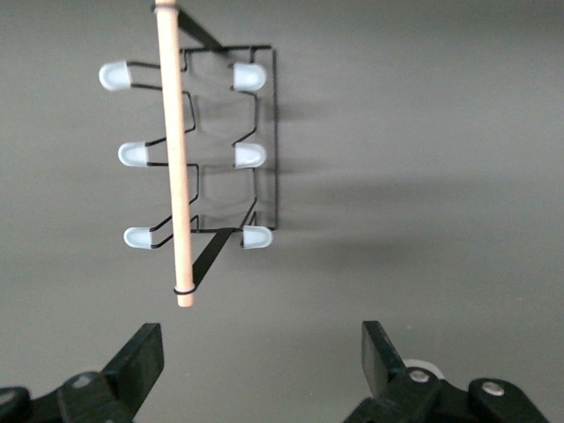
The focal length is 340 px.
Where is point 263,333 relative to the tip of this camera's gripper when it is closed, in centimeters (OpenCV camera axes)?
(-2.0, 11.2, 33.9)

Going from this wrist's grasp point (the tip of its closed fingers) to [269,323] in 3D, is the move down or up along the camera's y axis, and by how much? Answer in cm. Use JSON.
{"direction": "down", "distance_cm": 9.6}

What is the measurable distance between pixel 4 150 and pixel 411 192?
535 mm

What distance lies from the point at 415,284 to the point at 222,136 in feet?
1.08

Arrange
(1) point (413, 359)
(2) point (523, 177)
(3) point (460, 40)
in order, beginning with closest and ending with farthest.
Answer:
(3) point (460, 40)
(2) point (523, 177)
(1) point (413, 359)

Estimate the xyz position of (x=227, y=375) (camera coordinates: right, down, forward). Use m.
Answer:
(-0.088, 0.248, 0.525)

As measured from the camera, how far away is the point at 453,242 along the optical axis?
1.495 ft

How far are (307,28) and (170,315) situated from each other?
42.8 cm

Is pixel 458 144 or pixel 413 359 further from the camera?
pixel 413 359

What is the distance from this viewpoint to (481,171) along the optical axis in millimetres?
430

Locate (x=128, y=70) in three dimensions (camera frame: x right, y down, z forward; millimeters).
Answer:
(-124, -114, 268)

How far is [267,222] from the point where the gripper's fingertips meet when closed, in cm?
30.0

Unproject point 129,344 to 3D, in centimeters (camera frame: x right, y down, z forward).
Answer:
(-6.0, 5.0, 13.0)

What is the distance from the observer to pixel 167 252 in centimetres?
47.6

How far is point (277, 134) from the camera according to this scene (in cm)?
42.9

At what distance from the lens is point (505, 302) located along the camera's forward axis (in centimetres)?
47.6

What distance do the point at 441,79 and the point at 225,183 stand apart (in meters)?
0.29

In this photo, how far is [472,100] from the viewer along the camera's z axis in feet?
1.34

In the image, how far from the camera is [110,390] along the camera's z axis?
10.2 cm

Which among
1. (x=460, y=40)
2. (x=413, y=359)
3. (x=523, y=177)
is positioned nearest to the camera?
(x=460, y=40)

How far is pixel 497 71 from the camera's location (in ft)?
1.31

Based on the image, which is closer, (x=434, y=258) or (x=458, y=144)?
(x=458, y=144)

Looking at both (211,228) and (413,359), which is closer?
(211,228)

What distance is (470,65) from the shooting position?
1.311 feet

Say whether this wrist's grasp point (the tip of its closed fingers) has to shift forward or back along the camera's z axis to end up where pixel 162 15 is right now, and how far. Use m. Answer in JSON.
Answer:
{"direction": "forward", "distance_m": 0.075}

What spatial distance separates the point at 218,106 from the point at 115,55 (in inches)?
5.43

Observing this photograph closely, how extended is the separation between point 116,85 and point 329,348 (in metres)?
0.43
